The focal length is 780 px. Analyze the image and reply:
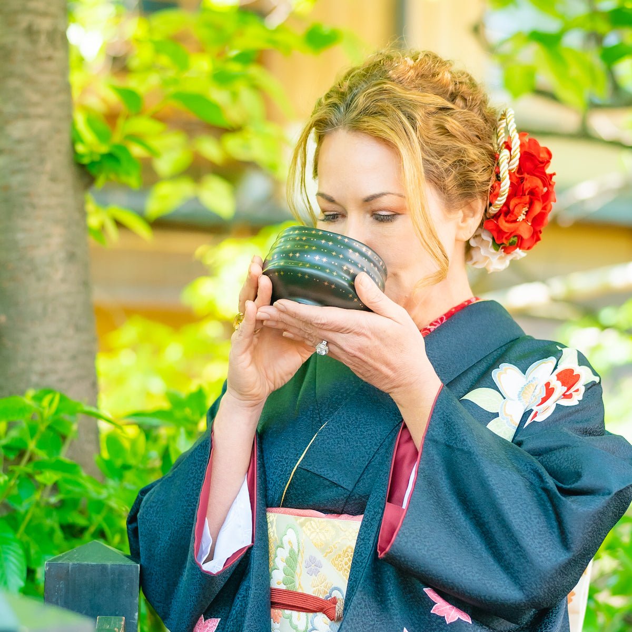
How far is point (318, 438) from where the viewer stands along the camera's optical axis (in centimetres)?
156

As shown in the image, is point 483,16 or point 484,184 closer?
point 484,184

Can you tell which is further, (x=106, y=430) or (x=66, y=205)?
(x=106, y=430)

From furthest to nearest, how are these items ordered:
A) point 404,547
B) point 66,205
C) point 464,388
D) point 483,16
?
1. point 483,16
2. point 66,205
3. point 464,388
4. point 404,547

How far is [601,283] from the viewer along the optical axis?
351 centimetres

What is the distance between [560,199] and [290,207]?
3486 millimetres

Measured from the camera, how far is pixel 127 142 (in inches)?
82.3

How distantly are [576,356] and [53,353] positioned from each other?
1.28 m

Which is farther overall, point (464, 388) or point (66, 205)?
point (66, 205)

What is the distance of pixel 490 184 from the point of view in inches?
67.9

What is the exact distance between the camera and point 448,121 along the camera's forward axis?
163 cm

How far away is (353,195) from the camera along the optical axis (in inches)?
60.7

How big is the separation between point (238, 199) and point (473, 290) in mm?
2486

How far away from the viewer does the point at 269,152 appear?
2.77 metres

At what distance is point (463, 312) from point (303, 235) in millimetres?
477

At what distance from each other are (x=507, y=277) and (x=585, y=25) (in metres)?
4.45

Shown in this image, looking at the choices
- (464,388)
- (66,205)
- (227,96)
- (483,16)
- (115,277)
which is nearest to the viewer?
(464,388)

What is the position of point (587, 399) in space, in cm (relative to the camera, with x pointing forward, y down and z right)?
(145, 16, 51)

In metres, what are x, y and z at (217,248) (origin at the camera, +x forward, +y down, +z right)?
(4.31, -0.38, -0.55)

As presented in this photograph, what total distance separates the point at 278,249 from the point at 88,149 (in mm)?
940

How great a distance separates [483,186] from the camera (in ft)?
5.59

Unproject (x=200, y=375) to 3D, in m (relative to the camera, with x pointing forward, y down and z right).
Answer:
(4.03, 0.31, -0.60)

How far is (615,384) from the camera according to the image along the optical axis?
218 inches
